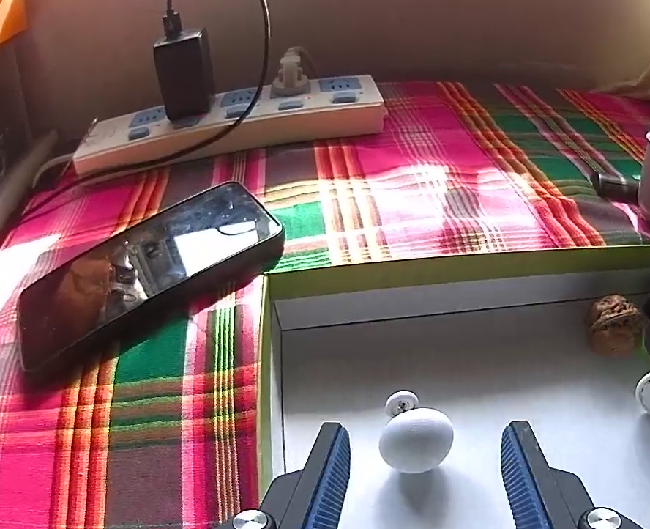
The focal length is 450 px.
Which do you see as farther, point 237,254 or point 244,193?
point 244,193

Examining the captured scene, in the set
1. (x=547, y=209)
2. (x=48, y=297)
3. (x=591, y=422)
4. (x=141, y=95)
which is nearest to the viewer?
(x=591, y=422)

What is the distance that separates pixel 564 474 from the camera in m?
0.079

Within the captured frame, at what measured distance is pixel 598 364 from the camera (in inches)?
6.64

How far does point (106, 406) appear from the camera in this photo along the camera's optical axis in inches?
7.14

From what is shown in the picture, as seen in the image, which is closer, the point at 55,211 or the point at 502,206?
the point at 502,206

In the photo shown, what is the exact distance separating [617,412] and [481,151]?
22.3cm

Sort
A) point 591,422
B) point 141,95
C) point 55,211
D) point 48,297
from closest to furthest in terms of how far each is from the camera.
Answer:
point 591,422 → point 48,297 → point 55,211 → point 141,95

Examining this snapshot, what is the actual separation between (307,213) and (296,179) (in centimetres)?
4.2

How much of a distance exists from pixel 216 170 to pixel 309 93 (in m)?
0.099

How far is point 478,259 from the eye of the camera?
17.8cm

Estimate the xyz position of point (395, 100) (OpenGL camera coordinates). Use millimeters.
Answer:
(59, 153, -395)

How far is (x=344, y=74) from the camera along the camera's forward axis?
47.0cm

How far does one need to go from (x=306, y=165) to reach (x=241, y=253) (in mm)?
106

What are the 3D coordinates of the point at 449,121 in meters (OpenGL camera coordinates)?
(0.100, 0.123, -0.360)

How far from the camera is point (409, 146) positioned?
325 mm

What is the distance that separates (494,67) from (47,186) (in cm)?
47.9

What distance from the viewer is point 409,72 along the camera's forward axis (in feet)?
1.537

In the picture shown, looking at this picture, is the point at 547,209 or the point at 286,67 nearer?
the point at 547,209

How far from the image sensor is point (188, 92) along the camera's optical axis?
32.8 centimetres

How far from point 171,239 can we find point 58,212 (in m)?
0.150

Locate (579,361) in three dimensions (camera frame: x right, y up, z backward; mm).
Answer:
(110, -41, -171)

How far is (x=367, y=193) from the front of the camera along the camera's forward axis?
27.7 cm
